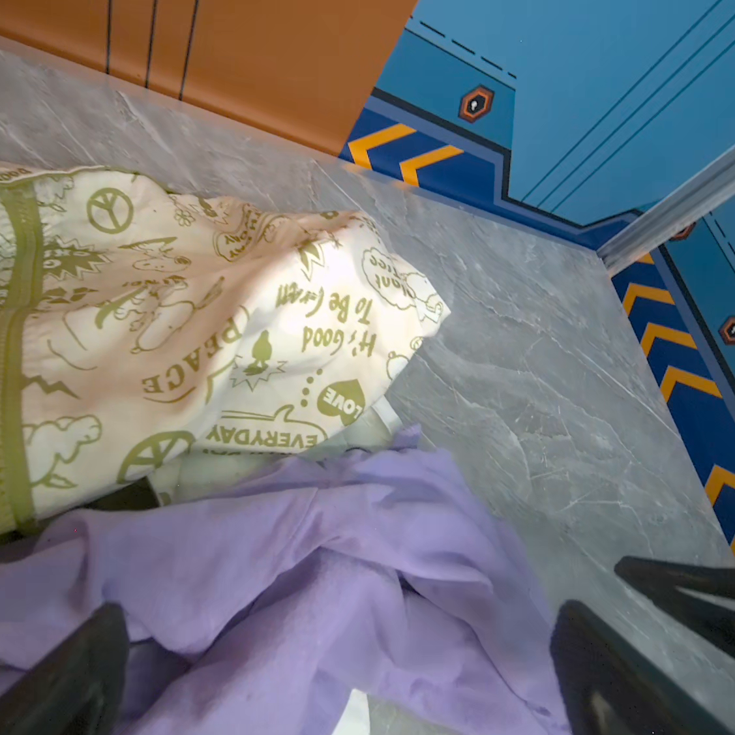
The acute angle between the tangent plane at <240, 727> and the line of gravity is 49 degrees.
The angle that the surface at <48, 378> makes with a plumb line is 58 degrees.
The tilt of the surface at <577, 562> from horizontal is 0 degrees.
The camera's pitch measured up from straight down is 41 degrees.
